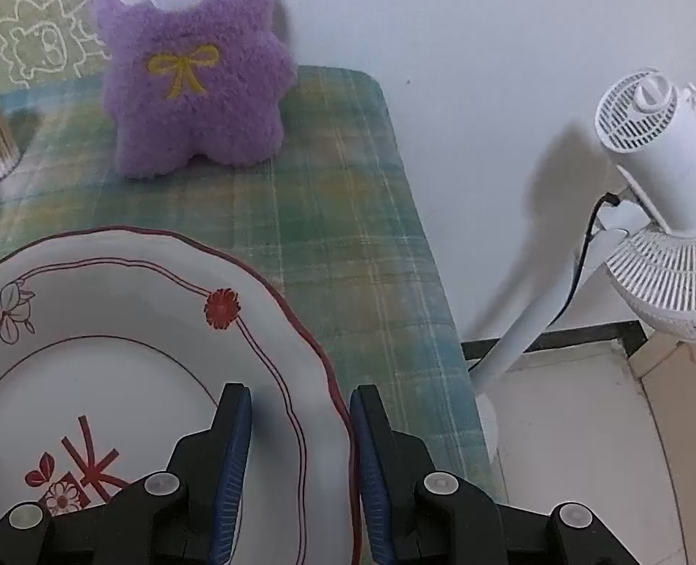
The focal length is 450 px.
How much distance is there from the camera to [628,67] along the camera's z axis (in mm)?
426

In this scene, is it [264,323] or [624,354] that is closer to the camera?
[264,323]

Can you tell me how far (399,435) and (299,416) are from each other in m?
0.030

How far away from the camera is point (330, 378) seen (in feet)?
0.386

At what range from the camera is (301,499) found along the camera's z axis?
0.105 metres

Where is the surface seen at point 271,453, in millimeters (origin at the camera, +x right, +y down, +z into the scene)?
(-21, 48, 117)

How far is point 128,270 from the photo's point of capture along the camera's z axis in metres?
0.139

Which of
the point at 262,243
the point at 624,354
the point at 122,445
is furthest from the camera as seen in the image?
the point at 624,354

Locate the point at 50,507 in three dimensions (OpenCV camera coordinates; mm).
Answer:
(-96, 76, 111)

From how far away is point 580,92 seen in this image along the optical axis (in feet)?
1.494

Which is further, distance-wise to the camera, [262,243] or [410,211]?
[410,211]

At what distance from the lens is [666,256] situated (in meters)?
0.379

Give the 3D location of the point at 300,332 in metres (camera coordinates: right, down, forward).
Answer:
(-0.013, 0.014, 0.125)

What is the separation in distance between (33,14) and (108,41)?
14.8 cm

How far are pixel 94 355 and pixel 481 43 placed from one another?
43.5 cm

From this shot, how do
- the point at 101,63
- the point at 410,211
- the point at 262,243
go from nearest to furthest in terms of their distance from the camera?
the point at 262,243 < the point at 410,211 < the point at 101,63

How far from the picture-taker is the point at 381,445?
9.4cm

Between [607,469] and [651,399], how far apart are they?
0.247 meters

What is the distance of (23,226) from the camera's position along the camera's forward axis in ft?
0.814

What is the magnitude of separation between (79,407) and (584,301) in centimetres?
99.8

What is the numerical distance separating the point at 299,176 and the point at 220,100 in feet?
0.239

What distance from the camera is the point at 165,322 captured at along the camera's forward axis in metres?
0.140

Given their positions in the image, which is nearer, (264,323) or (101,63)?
(264,323)
